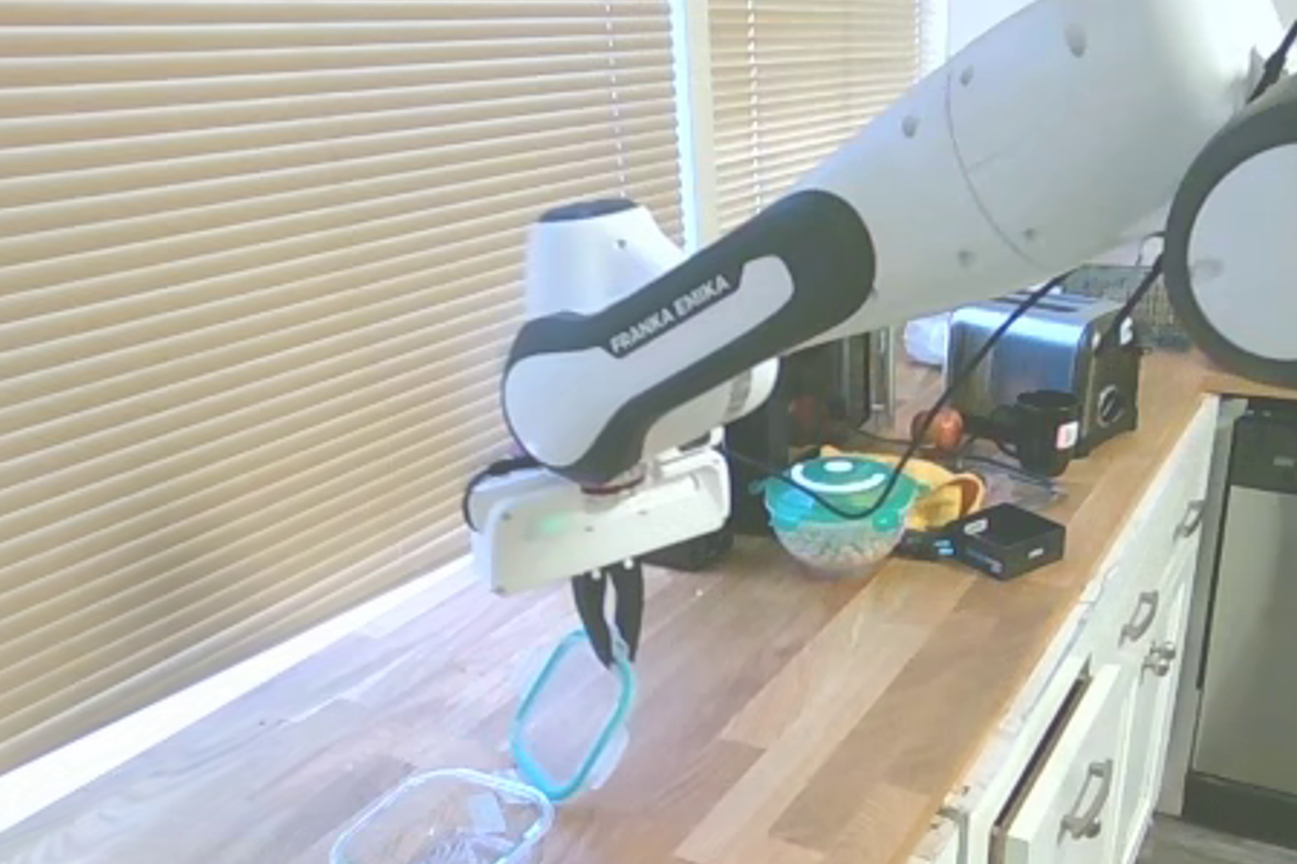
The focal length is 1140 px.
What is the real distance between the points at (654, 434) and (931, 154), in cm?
21.6
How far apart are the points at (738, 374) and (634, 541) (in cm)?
29.8
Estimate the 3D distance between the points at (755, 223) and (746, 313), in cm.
4.0
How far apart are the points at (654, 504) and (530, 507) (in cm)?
10.1
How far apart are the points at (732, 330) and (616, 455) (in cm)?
11.1
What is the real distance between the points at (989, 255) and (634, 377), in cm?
18.8
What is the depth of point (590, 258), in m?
0.70
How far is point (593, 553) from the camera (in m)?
0.82
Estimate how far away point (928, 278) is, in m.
0.51
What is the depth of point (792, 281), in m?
0.52
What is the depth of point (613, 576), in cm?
86.8
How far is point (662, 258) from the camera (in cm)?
69.0
